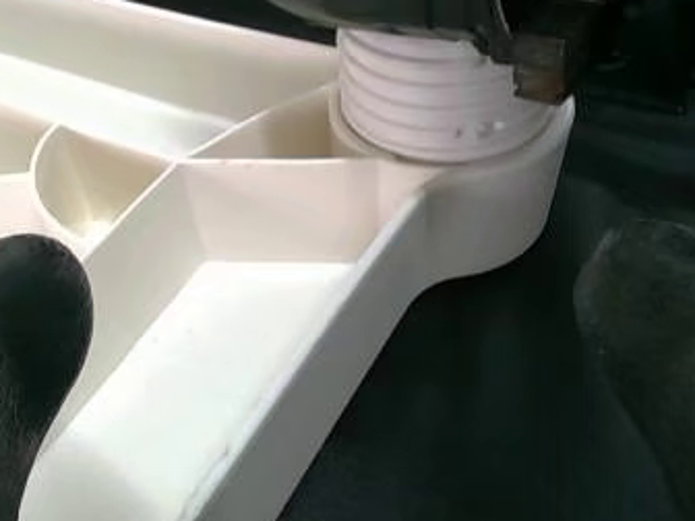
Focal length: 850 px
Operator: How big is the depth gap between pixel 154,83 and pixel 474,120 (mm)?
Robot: 48
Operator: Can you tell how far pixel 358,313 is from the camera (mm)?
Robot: 159
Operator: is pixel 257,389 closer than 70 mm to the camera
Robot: no
